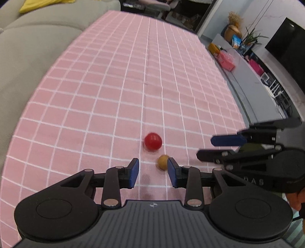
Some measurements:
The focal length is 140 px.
Between the big pink checked tabletop seen at (x=114, y=86) and the red fruit seen at (x=152, y=141), the distance is 15.3 cm.
Going straight from the point at (x=273, y=154) to the smaller brown fruit seen at (x=163, y=162) covers 15.6 cm.
Relative to the camera, the big pink checked tabletop seen at (x=114, y=86) sits at a depth of 29.2 cm.
Relative to the camera, the smaller brown fruit seen at (x=163, y=162) sits at a depth of 21.6 cm.
The z-distance from the camera to the red fruit seen at (x=152, y=141) is 23.0 cm.
The point at (x=94, y=140) is at a depth of 21.8 cm.
The point at (x=191, y=160) lies at roughly 25.7 cm from the camera.
